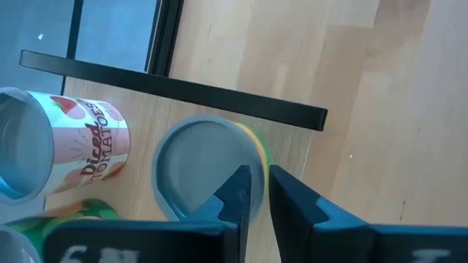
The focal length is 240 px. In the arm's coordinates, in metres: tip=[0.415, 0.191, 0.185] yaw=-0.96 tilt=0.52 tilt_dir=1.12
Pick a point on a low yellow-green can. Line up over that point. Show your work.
Low yellow-green can: at (201, 168)
Spot straight below the gripper: (286, 163)
Offset right in the image ~ -0.035 m
Offset up in the image ~ 0.002 m
Image right, in the arm's axes = (cos(yaw), sin(yaw)) = (cos(-0.96), sin(-0.96)) = (0.574, -0.819)
Image up, in the arm's axes = (-sin(yaw), cos(yaw)) = (0.819, 0.574)
Move = offset right * image right + offset up * image up = -0.035 * (0.574, -0.819) + 0.002 * (0.819, 0.574) = (-0.018, 0.030) m
Goal = tip + move = (0.415, 0.191) + (-0.018, 0.030) = (0.397, 0.221) m
Length of the move = sqrt((-0.018)**2 + 0.030**2) = 0.035 m
Lined up before the move (within 0.02 m)? 0.035 >= 0.02, so no
